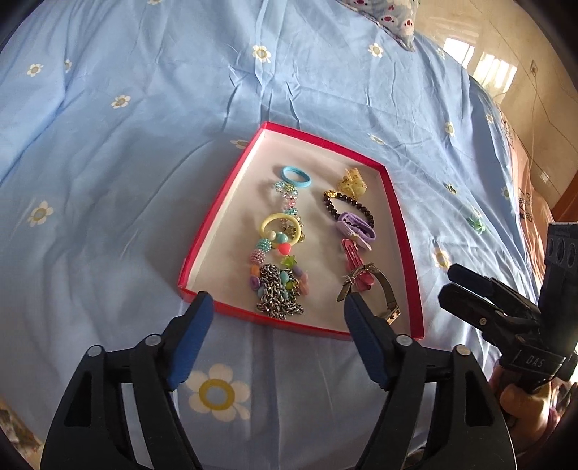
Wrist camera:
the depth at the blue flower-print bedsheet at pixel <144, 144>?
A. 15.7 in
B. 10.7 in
B

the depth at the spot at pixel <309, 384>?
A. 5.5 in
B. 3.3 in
A

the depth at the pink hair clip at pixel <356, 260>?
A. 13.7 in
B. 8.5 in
B

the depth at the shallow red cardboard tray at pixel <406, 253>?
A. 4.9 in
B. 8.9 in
B

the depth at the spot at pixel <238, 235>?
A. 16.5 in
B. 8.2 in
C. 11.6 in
B

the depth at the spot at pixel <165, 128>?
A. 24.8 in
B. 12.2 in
B

